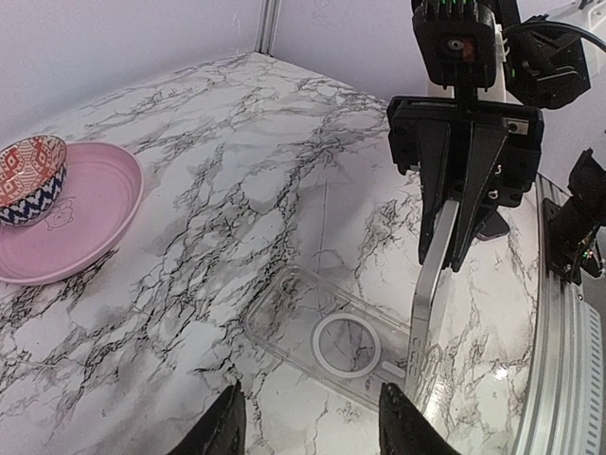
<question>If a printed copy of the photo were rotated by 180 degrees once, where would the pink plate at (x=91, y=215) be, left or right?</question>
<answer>right</answer>
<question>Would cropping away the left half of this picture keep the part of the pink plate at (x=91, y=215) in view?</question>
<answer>no</answer>
